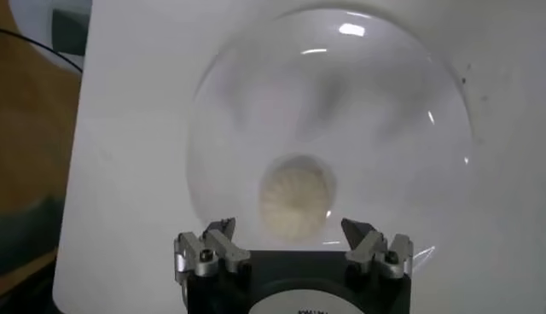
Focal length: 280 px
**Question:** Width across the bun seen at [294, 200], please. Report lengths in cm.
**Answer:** 8.3 centimetres

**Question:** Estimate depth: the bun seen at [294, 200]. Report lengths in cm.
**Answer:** 32.2 centimetres

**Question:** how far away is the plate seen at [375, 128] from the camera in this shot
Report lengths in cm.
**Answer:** 32.1 centimetres

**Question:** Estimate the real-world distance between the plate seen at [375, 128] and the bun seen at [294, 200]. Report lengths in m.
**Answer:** 0.125 metres

